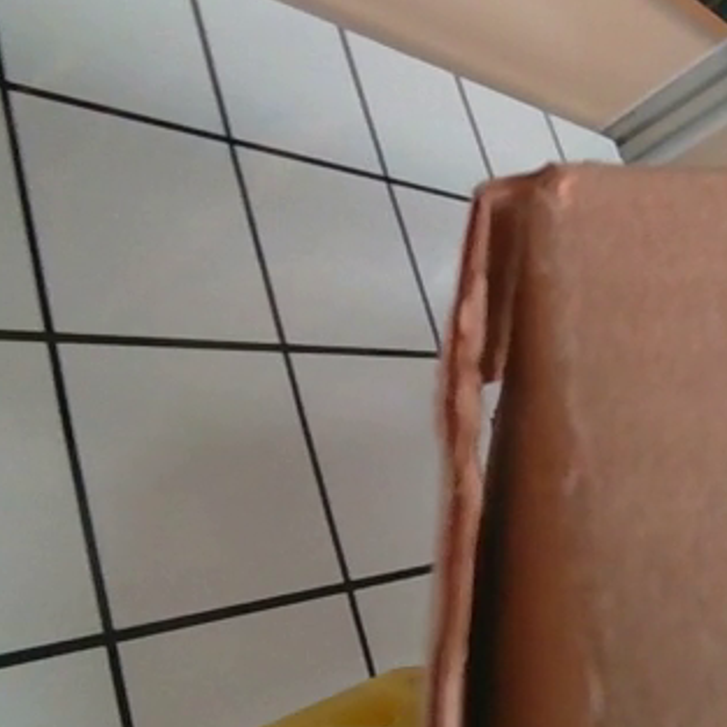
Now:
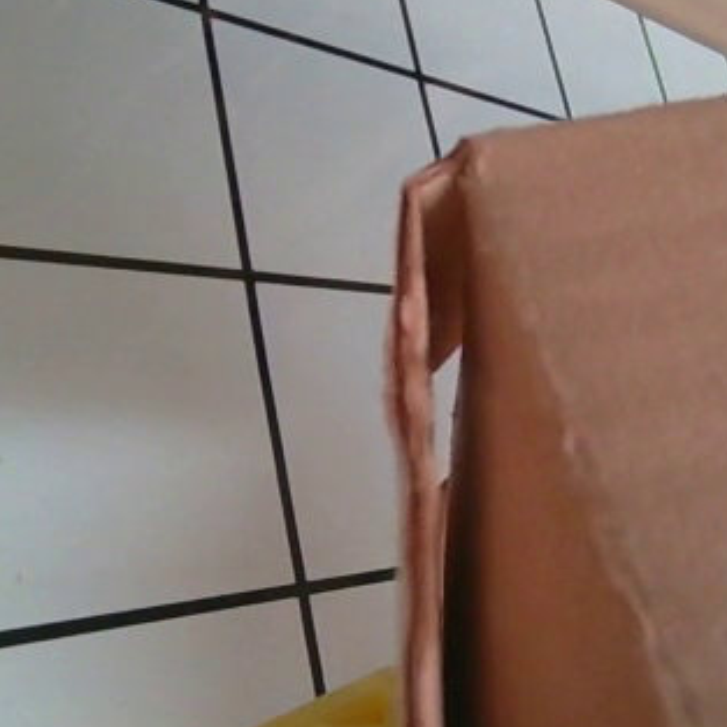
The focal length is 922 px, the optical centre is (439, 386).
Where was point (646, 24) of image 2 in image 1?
[463, 83]
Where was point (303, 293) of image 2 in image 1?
[108, 355]
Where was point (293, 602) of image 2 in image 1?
[100, 657]
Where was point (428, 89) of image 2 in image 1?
[239, 153]
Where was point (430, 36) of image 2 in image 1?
[241, 103]
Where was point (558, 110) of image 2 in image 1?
[374, 168]
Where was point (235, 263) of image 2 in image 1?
[35, 329]
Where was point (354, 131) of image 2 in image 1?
[161, 196]
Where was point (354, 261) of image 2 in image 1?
[162, 321]
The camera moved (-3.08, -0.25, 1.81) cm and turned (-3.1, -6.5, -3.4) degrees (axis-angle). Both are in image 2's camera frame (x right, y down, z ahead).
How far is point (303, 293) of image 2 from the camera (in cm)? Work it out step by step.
In image 1: (108, 355)
Lens distortion: small
With the camera's turn undone = (108, 355) rotated by (3.1, 6.5, 3.4) degrees = (225, 291)
Shift in x = 225 - 303 = -78 px
Pixels from centre = 225 - 439 = -214 px
Depth = (focal length * move right - pixels from centre * move ahead) / shift = (922 * (-3.08) - (-214) * 1.81) / (-78) = (-2839.76 - (-387.34)) / (-78) = -2452.42 / (-78) = 31.4 cm
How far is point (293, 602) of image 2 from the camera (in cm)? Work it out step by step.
In image 1: (100, 657)
Lens distortion: small
With the camera's turn undone = (100, 657) rotated by (3.1, 6.5, 3.4) degrees = (205, 579)
Shift in x = 205 - 293 = -88 px
Pixels from centre = 205 - 439 = -234 px
Depth = (focal length * move right - pixels from centre * move ahead) / shift = (922 * (-3.08) - (-234) * 1.81) / (-88) = (-2839.76 - (-423.54)) / (-88) = -2416.22 / (-88) = 27.5 cm
